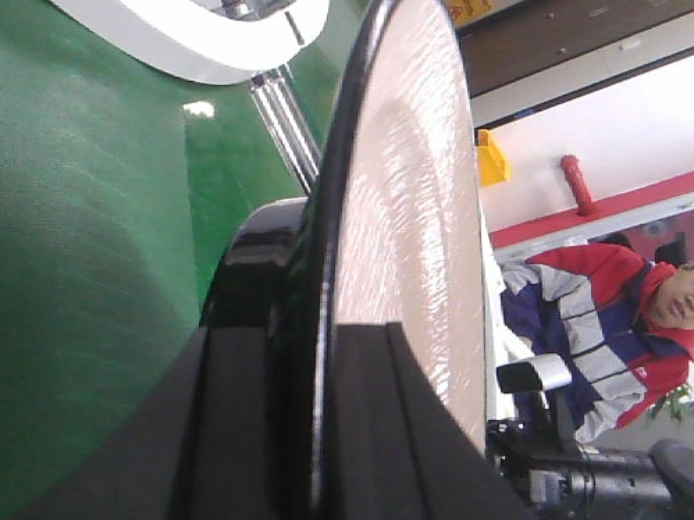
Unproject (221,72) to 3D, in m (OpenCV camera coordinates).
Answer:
(-0.091, -0.137, 0.489)

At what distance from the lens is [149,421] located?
0.087m

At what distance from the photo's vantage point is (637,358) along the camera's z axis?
1838mm

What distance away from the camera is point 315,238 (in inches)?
4.13

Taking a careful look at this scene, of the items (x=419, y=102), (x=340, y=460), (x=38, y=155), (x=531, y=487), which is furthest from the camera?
(x=531, y=487)

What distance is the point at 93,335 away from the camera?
338 millimetres

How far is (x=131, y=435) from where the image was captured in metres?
0.084

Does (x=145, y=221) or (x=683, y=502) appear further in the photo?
(x=683, y=502)

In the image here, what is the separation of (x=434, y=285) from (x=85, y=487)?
187 mm

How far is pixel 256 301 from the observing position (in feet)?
0.373

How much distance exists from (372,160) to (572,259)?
1.815 metres

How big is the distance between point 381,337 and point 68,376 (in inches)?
10.00

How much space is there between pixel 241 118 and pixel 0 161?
0.258 m

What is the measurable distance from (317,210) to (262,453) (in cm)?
3.9

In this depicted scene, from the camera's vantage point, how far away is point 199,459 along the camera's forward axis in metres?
0.084

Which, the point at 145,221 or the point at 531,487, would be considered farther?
the point at 531,487

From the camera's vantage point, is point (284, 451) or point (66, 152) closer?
point (284, 451)

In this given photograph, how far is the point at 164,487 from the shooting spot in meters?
0.074

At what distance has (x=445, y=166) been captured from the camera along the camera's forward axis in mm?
242

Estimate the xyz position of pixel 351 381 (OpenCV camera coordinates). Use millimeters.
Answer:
(0, 16, 95)

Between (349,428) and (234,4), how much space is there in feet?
1.883

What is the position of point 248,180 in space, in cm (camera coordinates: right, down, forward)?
(-7.7, -6.3, 53.0)

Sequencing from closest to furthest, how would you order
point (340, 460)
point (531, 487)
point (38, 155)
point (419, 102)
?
point (340, 460) < point (419, 102) < point (38, 155) < point (531, 487)
